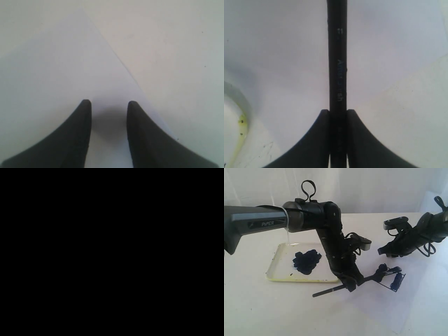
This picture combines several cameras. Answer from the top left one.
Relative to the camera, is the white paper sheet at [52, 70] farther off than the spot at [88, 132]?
Yes.
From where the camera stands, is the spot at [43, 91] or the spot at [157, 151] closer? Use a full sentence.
In the depth comparison of the spot at [43, 91] and the spot at [157, 151], the closer one is the spot at [157, 151].
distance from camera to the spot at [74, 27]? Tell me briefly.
The scene depth at the spot at [74, 27] is 14.7 centimetres.
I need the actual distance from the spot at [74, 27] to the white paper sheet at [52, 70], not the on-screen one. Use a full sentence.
From the spot at [74, 27] to the white paper sheet at [52, 70] it is 4.1 centimetres.
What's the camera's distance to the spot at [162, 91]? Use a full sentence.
Along the camera's viewing axis, the spot at [162, 91] is 13.4 centimetres out.
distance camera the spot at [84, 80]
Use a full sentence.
Relative to the camera, the spot at [84, 80] sits at a depth of 13.8 centimetres.
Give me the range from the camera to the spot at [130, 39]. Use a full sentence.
The camera sees the spot at [130, 39] at a depth of 14.4 centimetres.
